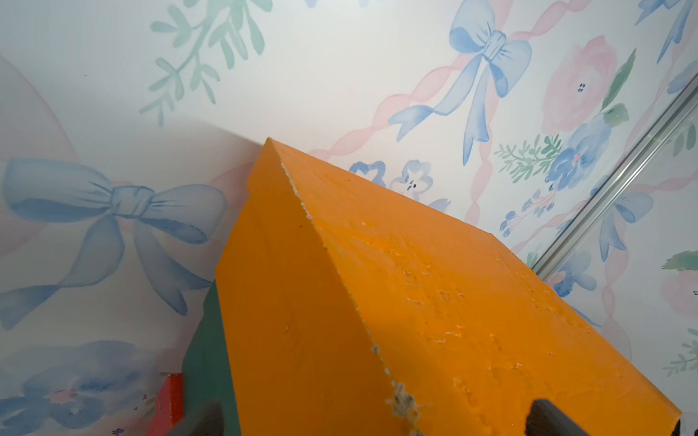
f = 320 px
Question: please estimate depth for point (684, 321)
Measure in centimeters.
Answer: 53.2 cm

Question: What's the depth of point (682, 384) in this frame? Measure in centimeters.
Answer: 52.3 cm

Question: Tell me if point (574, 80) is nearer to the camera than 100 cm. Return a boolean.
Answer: True

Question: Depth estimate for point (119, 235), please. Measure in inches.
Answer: 11.4 in

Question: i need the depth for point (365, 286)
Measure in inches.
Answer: 5.7 in

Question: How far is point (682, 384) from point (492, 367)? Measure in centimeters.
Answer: 70.0 cm

